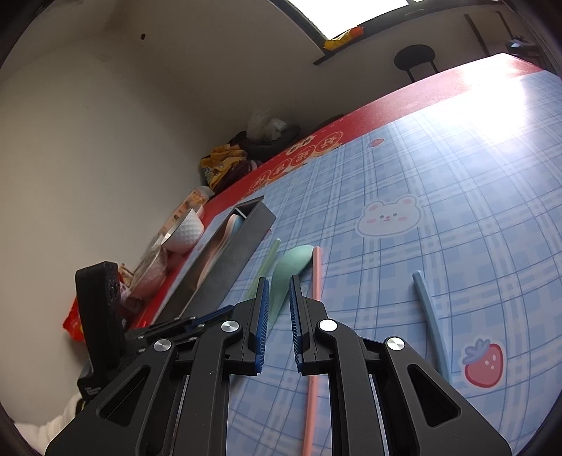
[request] How much distance separates the camera from the point at (386, 232)?
A: 171 mm
B: 344 mm
C: 85 mm
D: 42 mm
[reply] A: 171 mm
[request] How much distance separates the camera from the point at (206, 177)?
A: 9161 mm
B: 1168 mm
C: 4611 mm
D: 2321 mm
[reply] B: 1168 mm
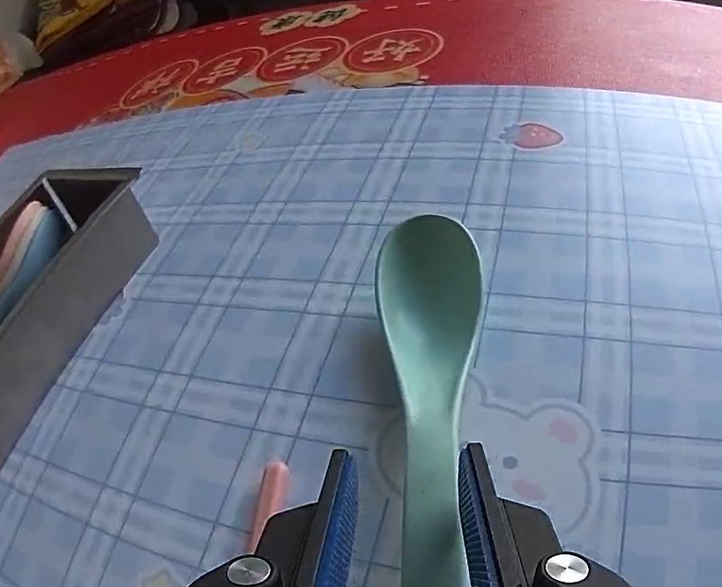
[request] How much distance separates the camera from the point at (699, 392)?
A: 30 mm
B: 66 mm
C: 14 mm
D: 145 mm
[reply] D: 145 mm
[request] How much distance separates the camera from the point at (228, 521)?
A: 75 mm
B: 154 mm
[reply] B: 154 mm
